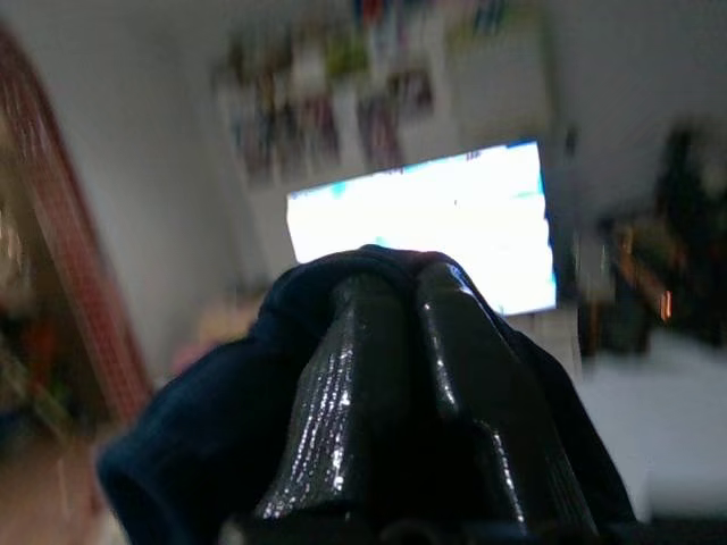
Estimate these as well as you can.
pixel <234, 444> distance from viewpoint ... 8.2 cm
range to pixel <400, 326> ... 7.8 cm
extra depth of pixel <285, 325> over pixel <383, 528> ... 3.1 cm
